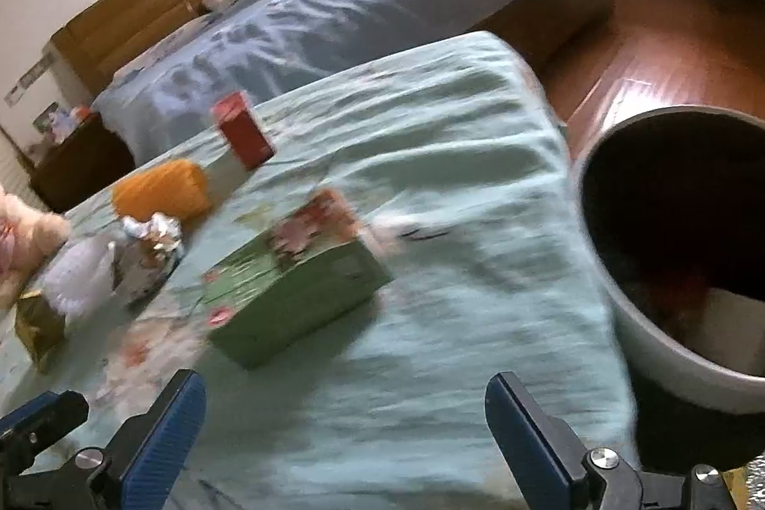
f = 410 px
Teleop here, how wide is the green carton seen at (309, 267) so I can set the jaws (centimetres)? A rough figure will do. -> 5cm
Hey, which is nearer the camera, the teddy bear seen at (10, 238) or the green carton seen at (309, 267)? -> The green carton
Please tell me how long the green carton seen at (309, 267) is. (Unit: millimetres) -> 84mm
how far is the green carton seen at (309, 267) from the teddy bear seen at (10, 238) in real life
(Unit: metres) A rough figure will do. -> 0.55m
